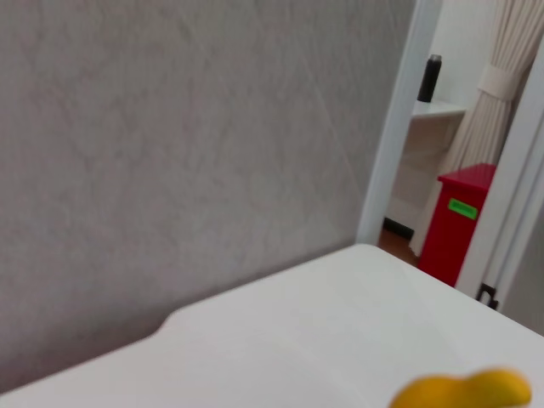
Question: At which pixel can you see the red bin, and how far away, in metres?
Answer: (459, 221), 1.97 meters

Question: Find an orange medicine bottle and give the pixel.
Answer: No orange medicine bottle in view, so I can't say.

Question: What is the true 3D distance from the surface at (501, 31) to the surface at (226, 385)? Tell me briefly.
Answer: About 2.13 meters, straight-line.

